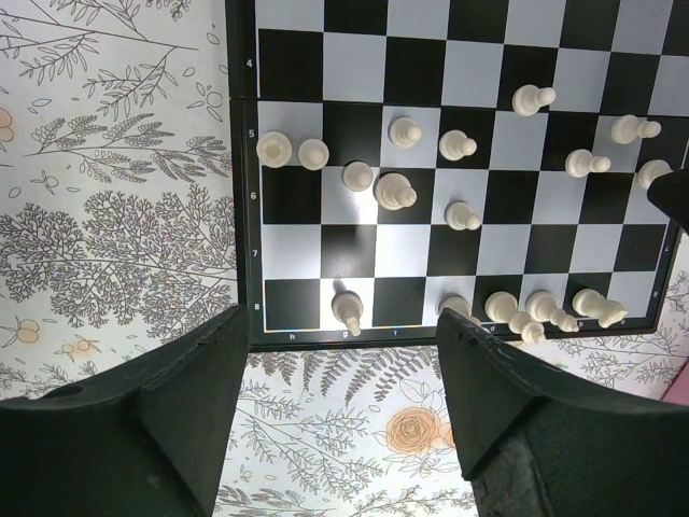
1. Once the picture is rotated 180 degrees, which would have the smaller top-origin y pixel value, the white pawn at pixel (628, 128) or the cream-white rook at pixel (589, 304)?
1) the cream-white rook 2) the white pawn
1)
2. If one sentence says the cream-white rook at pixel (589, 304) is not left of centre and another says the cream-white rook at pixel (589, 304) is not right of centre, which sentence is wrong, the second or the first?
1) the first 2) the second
2)
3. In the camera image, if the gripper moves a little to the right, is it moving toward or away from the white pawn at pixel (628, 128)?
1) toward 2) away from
1)
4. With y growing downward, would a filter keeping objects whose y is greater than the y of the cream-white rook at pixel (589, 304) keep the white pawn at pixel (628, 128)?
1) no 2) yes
1)
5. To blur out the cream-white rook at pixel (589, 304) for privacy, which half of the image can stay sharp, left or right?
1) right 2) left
2)
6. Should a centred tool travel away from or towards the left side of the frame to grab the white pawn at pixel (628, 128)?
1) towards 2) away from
2)
